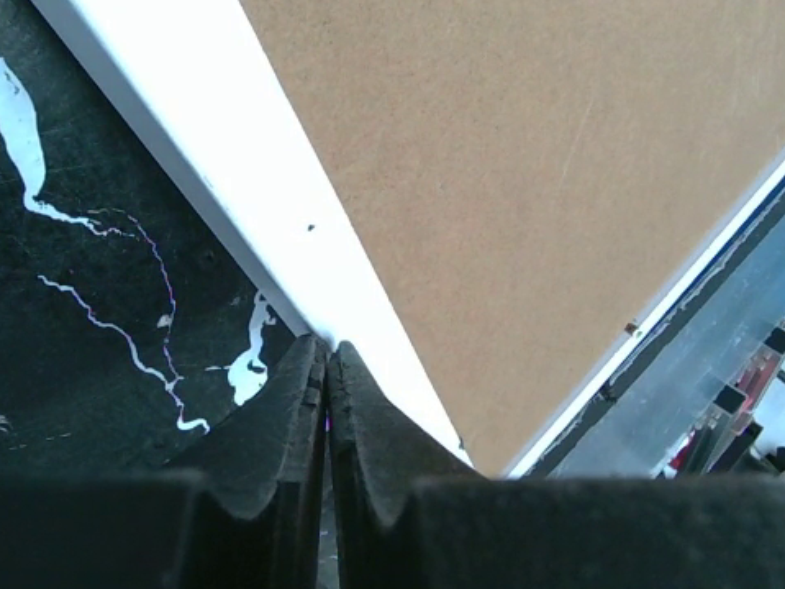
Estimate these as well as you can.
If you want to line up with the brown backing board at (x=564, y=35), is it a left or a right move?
right
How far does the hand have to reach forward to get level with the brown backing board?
about 0.071 metres
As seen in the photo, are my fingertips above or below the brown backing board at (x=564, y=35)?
below
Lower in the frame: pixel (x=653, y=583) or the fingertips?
pixel (x=653, y=583)
